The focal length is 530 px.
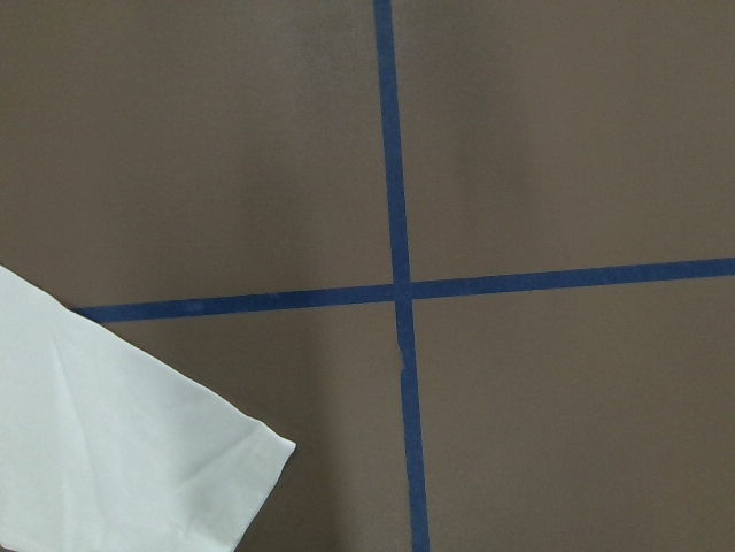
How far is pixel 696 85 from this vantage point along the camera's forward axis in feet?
0.97

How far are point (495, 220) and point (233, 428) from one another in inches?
7.54

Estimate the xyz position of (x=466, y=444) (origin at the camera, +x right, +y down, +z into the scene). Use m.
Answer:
(0.056, 0.097, 0.303)

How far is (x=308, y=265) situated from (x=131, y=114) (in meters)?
0.13

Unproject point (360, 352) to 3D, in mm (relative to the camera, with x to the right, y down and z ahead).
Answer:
(-5, 45, 304)

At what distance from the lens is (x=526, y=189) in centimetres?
30.0

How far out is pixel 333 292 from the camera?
0.997 feet

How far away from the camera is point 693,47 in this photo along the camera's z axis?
0.969 feet

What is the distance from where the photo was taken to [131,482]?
1.015ft

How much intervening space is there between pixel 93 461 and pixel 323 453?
13.5 centimetres

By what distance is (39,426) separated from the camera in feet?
1.02

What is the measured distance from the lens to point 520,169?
0.982 ft

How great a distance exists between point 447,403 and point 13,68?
0.32m

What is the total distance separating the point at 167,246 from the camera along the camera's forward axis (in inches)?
12.08

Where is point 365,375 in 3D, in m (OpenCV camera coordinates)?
(-0.002, 0.058, 0.304)

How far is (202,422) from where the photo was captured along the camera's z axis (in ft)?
1.01

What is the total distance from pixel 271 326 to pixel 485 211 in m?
0.14

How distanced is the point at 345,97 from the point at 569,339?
0.19 m
